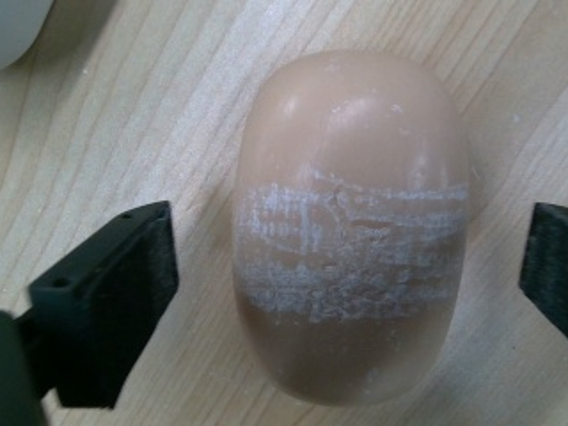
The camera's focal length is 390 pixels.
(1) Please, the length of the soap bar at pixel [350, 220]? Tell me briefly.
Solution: Probably 0.077 m.
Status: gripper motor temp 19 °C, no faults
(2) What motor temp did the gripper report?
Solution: 19 °C
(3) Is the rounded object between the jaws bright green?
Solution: No, it's a tan-brown colour with whitish scuffs.
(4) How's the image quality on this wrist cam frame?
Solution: It's a bit soft and grainy, but well lit enough to make out the surface marks and wood grain.
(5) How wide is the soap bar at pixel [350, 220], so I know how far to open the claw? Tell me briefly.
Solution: Maybe 0.049 m.
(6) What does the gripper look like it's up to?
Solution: It seems to be lining up to grasp the smooth oval item, with its jaws open on either side.
